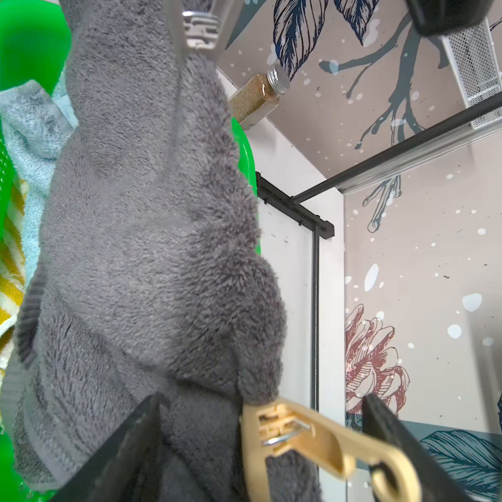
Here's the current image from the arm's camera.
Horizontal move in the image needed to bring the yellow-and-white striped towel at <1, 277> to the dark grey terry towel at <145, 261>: right.
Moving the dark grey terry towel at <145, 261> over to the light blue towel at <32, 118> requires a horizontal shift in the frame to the left.
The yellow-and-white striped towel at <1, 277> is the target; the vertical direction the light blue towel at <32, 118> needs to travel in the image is down.
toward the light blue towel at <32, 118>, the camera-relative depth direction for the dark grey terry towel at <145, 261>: farther
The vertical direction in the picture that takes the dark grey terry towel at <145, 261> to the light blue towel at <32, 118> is up.
